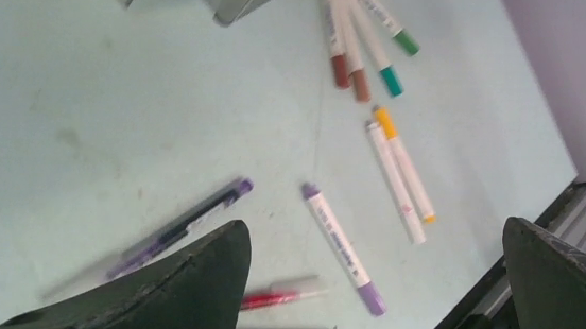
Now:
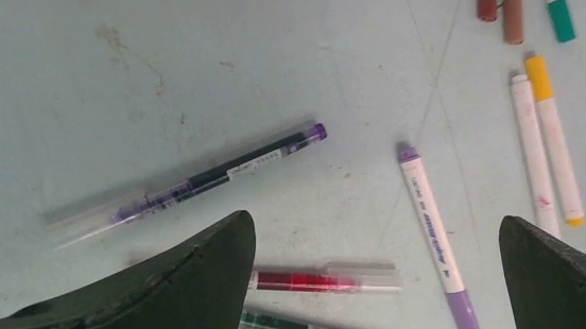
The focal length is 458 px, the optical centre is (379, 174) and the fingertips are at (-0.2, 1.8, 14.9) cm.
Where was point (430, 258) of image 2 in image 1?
[340, 265]
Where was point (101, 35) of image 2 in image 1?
[61, 137]
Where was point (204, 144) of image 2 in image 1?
[161, 210]
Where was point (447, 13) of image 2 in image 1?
[315, 86]
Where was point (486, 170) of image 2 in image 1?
[364, 194]
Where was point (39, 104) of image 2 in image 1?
[18, 201]
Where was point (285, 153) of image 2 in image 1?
[225, 206]
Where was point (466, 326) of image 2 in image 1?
[375, 309]
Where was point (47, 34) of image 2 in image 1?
[14, 142]
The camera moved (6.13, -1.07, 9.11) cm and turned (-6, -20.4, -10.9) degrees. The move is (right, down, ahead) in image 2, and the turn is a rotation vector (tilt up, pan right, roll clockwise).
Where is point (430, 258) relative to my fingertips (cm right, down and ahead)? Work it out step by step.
In image 1: (340, 265)
Lens distortion: small
With the camera's turn undone = (340, 265) rotated by (6, 20.4, 10.9) degrees = (492, 224)
Disparity in x = 492 - 430 = 62 px
Pixels from centre = 492 - 379 = 113 px
Depth = (focal length * move right - pixels from centre * move ahead) / disparity = (458 * 6.13 - 113 * 9.11) / 62 = (2807.54 - 1029.43) / 62 = 1778.11 / 62 = 28.7 cm
Right of the camera = (x - centre x) * depth / focal length = (430 - 379) * 28.7 / 458 = 3.2 cm
Down from the camera = (y - centre y) * depth / focal length = (258 - 174) * 28.7 / 458 = 5.3 cm
Offset = (right, down, depth) - fingertips = (3.2, 5.3, 28.7) - (-0.2, 1.8, 14.9) = (3.4, 3.5, 13.8) cm
Between the fingers? no
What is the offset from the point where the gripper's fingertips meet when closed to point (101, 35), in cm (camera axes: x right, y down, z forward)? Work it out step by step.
In image 1: (61, 137)
Lens distortion: small
With the camera's turn undone = (61, 137) rotated by (6, 20.4, 10.9) degrees = (272, 60)
Disparity in x = 272 - 101 = 171 px
Pixels from centre = 272 - 379 = -107 px
Depth = (focal length * move right - pixels from centre * move ahead) / disparity = (458 * 6.13 - (-107) * 9.11) / 171 = (2807.54 - (-974.77)) / 171 = 3782.31 / 171 = 22.1 cm
Right of the camera ~ -13.6 cm
Down from the camera ~ -6.8 cm
Offset = (right, down, depth) - fingertips = (-13.6, -6.8, 22.1) - (-0.2, 1.8, 14.9) = (-13.4, -8.6, 7.2) cm
Between the fingers? no
